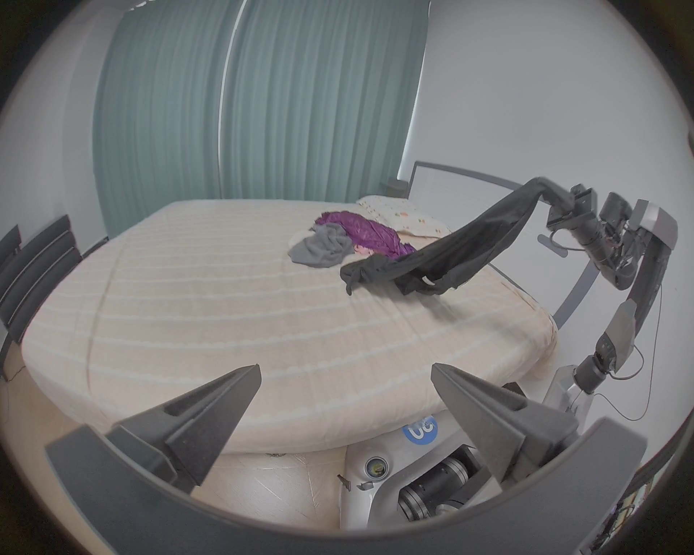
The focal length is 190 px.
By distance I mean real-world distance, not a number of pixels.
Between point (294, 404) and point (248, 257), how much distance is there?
48.6 centimetres

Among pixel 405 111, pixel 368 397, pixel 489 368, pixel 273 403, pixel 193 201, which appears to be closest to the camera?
pixel 273 403

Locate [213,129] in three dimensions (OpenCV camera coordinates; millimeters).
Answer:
(-1102, -1231, 1089)

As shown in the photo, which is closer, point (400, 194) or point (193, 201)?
point (193, 201)

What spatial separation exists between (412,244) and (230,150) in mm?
1636

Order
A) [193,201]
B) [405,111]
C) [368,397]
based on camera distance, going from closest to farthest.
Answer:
[368,397] → [193,201] → [405,111]

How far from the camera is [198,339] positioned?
0.312m

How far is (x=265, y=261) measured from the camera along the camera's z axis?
0.582 meters

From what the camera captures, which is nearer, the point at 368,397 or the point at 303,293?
the point at 368,397

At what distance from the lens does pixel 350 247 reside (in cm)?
70.4

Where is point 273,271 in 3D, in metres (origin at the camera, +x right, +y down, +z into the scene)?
(-0.219, -0.018, 0.543)

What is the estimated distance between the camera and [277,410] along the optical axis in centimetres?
24.8

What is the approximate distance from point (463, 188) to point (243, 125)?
67.81 inches

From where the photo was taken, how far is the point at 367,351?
37.1 cm

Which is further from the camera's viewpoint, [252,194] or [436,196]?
[252,194]

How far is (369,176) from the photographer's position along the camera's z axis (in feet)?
5.650

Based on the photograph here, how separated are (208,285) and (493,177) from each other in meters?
1.315

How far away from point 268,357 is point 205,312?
0.201m

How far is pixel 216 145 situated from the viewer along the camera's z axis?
1171 millimetres

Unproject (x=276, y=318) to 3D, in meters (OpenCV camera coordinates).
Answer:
(-0.158, 0.093, 0.402)

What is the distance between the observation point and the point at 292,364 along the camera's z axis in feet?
1.054

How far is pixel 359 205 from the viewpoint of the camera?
146.6 cm

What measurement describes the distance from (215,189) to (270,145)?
0.623m
